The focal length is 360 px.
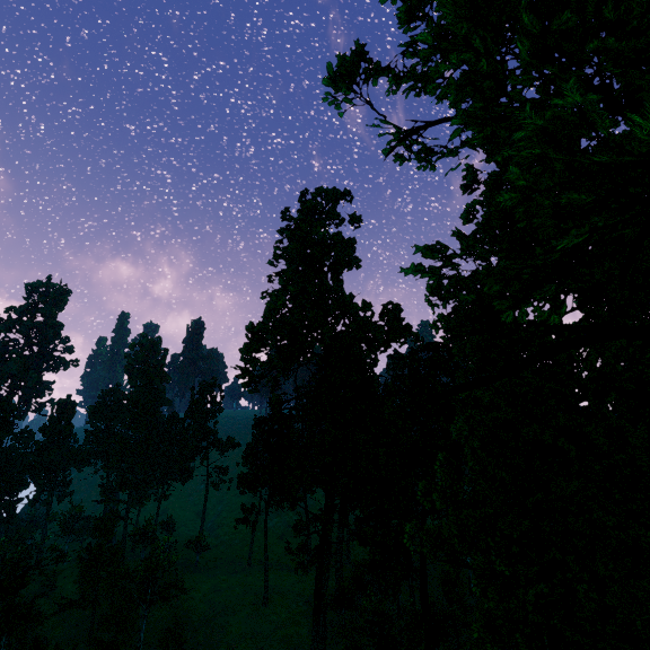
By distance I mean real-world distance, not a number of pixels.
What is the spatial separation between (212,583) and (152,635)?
10200mm

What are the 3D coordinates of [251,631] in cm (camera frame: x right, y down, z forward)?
(-828, 3463, 4062)

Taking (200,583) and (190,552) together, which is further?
(190,552)

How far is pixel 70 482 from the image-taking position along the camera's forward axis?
6825 cm

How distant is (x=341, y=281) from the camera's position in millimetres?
49643

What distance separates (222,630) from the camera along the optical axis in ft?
137

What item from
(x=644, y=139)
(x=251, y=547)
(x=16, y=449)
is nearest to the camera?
(x=644, y=139)

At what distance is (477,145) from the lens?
8.27 m

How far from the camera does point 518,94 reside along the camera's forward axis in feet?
25.0

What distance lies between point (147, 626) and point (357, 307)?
4628cm

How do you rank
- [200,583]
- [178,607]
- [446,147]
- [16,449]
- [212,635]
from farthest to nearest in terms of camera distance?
[16,449] > [200,583] > [178,607] > [212,635] > [446,147]

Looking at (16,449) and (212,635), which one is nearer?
(212,635)

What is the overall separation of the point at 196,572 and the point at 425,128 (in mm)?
67399

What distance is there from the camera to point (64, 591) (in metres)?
53.6

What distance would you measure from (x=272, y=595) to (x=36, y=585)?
39025mm

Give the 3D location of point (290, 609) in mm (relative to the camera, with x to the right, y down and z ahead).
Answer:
(-4217, 35692, 44956)

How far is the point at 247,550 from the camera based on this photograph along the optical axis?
65.2 metres

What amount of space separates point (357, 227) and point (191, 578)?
186ft

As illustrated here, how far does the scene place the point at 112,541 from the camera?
7025 centimetres

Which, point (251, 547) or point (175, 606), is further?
point (251, 547)

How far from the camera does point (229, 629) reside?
41.5 meters

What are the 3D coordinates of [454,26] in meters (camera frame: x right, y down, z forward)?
(2.13, -4.90, 5.93)

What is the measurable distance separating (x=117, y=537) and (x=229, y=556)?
88.6ft
